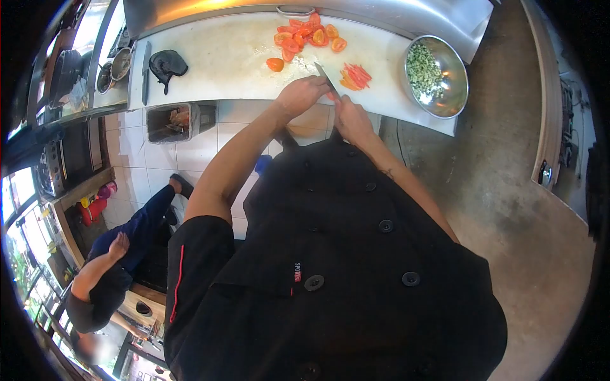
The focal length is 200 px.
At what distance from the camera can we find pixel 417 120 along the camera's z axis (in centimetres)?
52.5

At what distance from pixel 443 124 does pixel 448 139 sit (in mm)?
182

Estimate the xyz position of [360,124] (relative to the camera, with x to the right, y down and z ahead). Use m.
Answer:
(0.133, -0.159, 0.422)

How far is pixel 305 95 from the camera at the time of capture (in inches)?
15.78

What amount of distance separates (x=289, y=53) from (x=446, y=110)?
1.795ft

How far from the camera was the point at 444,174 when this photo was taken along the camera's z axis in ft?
2.224

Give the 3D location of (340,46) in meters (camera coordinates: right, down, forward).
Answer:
(0.101, -0.401, 0.419)

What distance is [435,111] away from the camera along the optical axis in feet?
1.664

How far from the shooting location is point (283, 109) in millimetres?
407

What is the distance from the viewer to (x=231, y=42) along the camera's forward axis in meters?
0.411

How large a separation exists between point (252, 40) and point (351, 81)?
0.305 metres

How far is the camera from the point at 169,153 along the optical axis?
52.69 inches

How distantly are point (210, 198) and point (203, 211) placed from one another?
26 millimetres

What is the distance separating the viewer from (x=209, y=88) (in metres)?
0.467

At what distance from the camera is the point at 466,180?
0.545 m

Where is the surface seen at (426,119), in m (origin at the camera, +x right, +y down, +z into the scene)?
(0.409, -0.244, 0.523)

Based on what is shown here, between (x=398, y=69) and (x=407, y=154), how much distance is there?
0.611m

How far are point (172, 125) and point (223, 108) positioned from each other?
0.392 m
